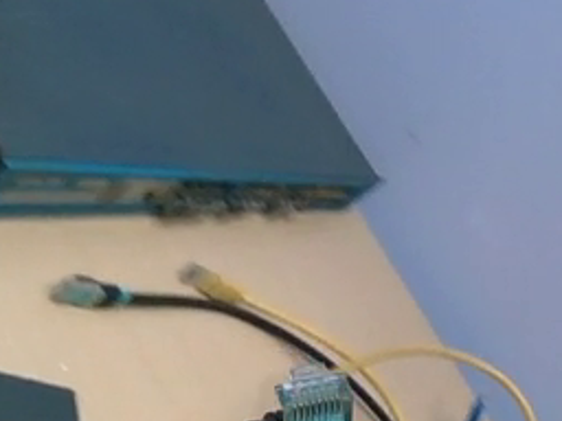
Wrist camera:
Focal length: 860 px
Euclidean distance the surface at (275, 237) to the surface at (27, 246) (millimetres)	245
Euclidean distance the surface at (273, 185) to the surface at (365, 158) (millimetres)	185
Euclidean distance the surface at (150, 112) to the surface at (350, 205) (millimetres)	310
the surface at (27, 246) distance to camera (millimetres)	445
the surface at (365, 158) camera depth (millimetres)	786
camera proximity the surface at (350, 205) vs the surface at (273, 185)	surface at (273, 185)
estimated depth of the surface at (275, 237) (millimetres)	656
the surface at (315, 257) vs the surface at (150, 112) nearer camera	surface at (150, 112)
